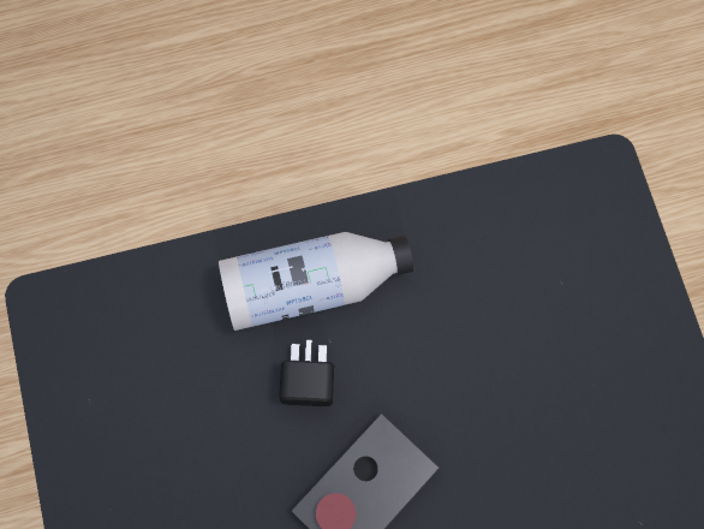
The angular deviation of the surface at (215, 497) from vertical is 90 deg.
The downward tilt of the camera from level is 75 deg.
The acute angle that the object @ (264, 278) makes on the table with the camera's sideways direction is 14 deg.
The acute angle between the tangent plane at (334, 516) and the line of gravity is 90 deg.
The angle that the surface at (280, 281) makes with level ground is 12 deg.
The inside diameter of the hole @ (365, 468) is 1.9cm.
